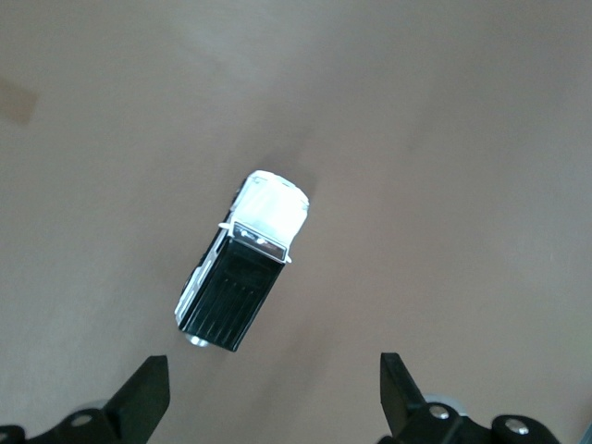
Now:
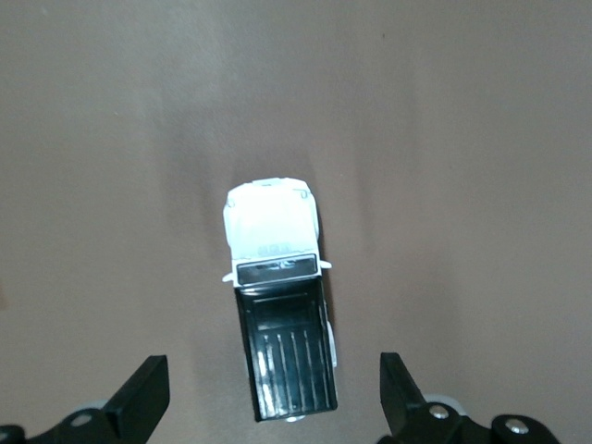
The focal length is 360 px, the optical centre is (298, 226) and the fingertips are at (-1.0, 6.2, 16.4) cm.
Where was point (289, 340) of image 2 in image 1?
[238, 290]
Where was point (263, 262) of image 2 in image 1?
[251, 230]
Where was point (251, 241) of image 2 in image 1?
[253, 213]
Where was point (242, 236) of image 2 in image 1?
[250, 205]
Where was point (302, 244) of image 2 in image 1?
[282, 236]
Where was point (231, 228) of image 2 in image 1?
[245, 195]
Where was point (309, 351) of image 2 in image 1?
[244, 304]
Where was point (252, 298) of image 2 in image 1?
[234, 250]
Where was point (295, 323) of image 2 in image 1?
[250, 283]
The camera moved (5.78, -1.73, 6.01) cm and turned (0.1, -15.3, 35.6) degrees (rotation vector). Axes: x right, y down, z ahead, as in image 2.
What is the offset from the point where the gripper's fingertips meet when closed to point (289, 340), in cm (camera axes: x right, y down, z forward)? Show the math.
In image 1: (238, 290)
Lens distortion: small
With the camera's turn undone = (238, 290) rotated by (-0.1, 15.3, -35.6) degrees = (378, 285)
Disparity in x = 378 - 289 = 89 px
Pixels from centre = 378 - 298 = 80 px
Depth = (focal length * move right - pixels from centre * move ahead) / disparity = (360 * 5.78 - 80 * 6.01) / 89 = (2080.8 - 480.8) / 89 = 1600 / 89 = 18.0 cm
Right of the camera = (x - centre x) * depth / focal length = (289 - 298) * 18.0 / 360 = -0.5 cm
Down from the camera = (y - centre y) * depth / focal length = (340 - 226) * 18.0 / 360 = 5.7 cm
Offset = (right, down, depth) - fingertips = (-0.5, 5.7, 18.0) - (-1.0, 6.2, 16.4) = (0.5, -0.5, 1.6) cm
Between the fingers? no
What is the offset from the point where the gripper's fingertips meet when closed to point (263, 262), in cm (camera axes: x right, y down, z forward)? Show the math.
In image 1: (251, 230)
Lens distortion: small
With the camera's turn undone = (251, 230) rotated by (-0.1, 15.3, -35.6) degrees = (353, 228)
Disparity in x = 353 - 263 = 90 px
Pixels from centre = 353 - 298 = 55 px
Depth = (focal length * move right - pixels from centre * move ahead) / disparity = (360 * 5.78 - 55 * 6.01) / 90 = (2080.8 - 330.55) / 90 = 1750.25 / 90 = 19.4 cm
Right of the camera = (x - centre x) * depth / focal length = (263 - 298) * 19.4 / 360 = -1.9 cm
Down from the camera = (y - centre y) * depth / focal length = (262 - 226) * 19.4 / 360 = 1.9 cm
Offset = (right, down, depth) - fingertips = (-1.9, 1.9, 19.4) - (-1.0, 6.2, 16.4) = (-0.9, -4.3, 3.0) cm
Between the fingers? no
